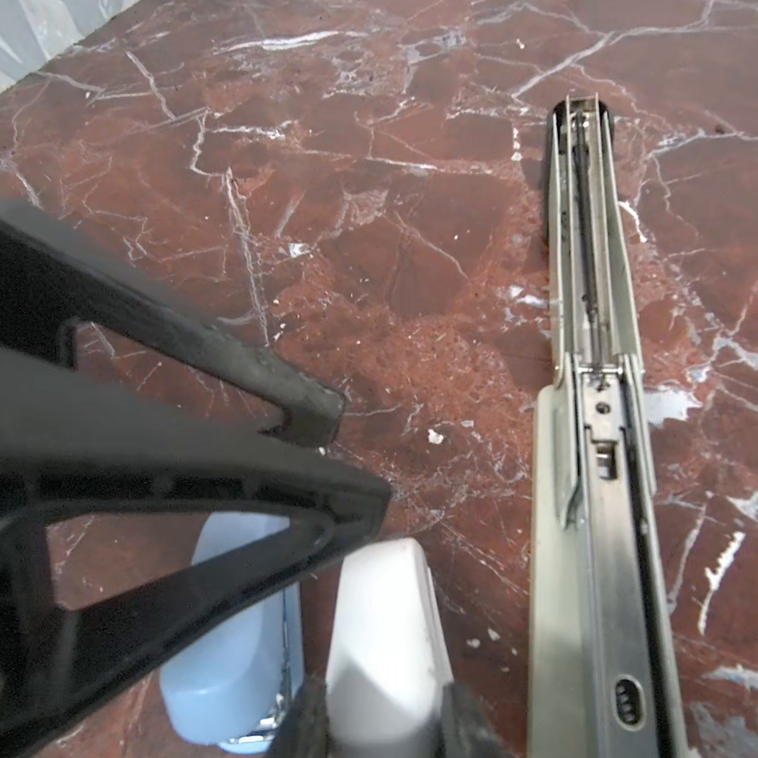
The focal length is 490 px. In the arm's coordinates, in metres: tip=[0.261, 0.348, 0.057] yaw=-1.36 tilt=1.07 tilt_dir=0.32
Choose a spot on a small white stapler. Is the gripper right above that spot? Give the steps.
Small white stapler: pixel (385, 627)
Spot straight below the gripper: (371, 704)
Error right in the picture ≈ 0.003 m
Error up in the picture ≈ 0.013 m
Picture right, in the arm's axes = (cos(yaw), sin(yaw)) = (cos(-1.36), sin(-1.36)) = (0.209, -0.978)
Picture up, in the arm's axes = (-sin(yaw), cos(yaw)) = (0.978, 0.209)
Move = error right × picture right + error up × picture up = 0.003 × (0.209, -0.978) + 0.013 × (0.978, 0.209) = (0.013, 0.000) m
New position = tip + move = (0.261, 0.348) + (0.013, 0.000) = (0.274, 0.348) m
Distance to move = √(0.013² + 0.000²) = 0.013 m
Lined up (within 0.02 m)? 0.013 < 0.02, so yes
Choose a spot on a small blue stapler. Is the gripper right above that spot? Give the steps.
Small blue stapler: pixel (228, 665)
Spot straight below the gripper: (371, 704)
Error right in the picture ≈ -0.035 m
Error up in the picture ≈ 0.009 m
Picture right, in the arm's axes = (cos(yaw), sin(yaw)) = (cos(-1.36), sin(-1.36)) = (0.209, -0.978)
Picture up, in the arm's axes = (-sin(yaw), cos(yaw)) = (0.978, 0.209)
Move = error right × picture right + error up × picture up = -0.035 × (0.209, -0.978) + 0.009 × (0.978, 0.209) = (0.001, 0.036) m
New position = tip + move = (0.261, 0.348) + (0.001, 0.036) = (0.262, 0.384) m
Distance to move = √(0.001² + 0.036²) = 0.036 m
Lined up (within 0.02 m)? 0.036 ≥ 0.02, so no
